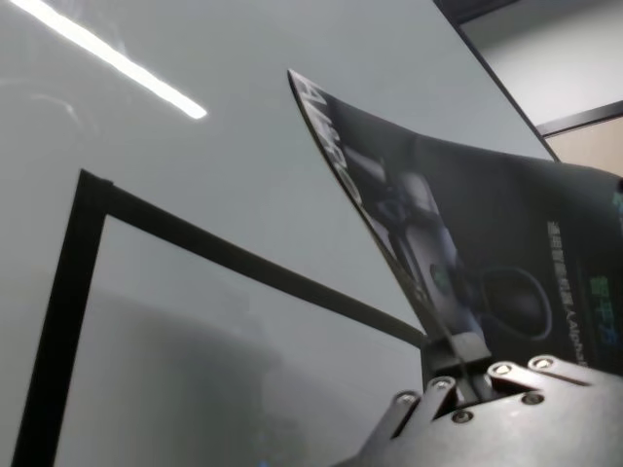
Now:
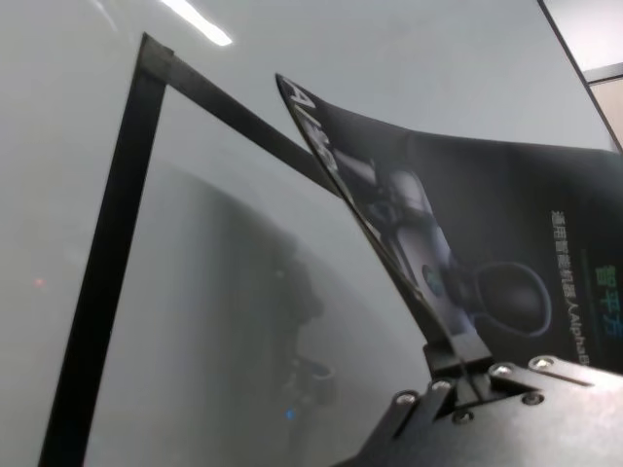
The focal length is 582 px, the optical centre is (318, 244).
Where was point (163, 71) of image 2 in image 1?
[101, 202]
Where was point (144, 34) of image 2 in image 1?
[82, 171]
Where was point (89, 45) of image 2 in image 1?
[24, 190]
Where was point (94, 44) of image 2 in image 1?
[30, 188]
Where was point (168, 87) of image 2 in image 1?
[108, 216]
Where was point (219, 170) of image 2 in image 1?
[164, 291]
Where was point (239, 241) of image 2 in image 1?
[188, 360]
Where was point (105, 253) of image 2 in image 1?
[44, 398]
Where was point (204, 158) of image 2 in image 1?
[148, 281]
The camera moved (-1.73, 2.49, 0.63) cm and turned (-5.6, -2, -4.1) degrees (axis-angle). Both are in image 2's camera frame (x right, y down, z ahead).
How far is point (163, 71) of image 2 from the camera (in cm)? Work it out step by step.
Match in image 1: (101, 202)
Lens distortion: small
Without the rotation = (101, 202) rotated by (5.6, 2, 4.1) degrees = (127, 130)
Disparity in y = 130 - 71 = 59 px
Pixels from centre = 130 - 244 = -114 px
Depth = (focal length * move down - pixels from centre * move ahead) / disparity = (582 * 2.49 - (-114) * 0.63) / 59 = (1449.18 - (-71.82)) / 59 = 1521 / 59 = 25.8 cm
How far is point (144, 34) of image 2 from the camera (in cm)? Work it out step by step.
Match in image 1: (82, 171)
Lens distortion: small
Without the rotation = (82, 171) rotated by (5.6, 2, 4.1) degrees = (109, 98)
Disparity in y = 98 - 34 = 64 px
Pixels from centre = 98 - 244 = -146 px
Depth = (focal length * move down - pixels from centre * move ahead) / disparity = (582 * 2.49 - (-146) * 0.63) / 64 = (1449.18 - (-91.98)) / 64 = 1541.16 / 64 = 24.1 cm
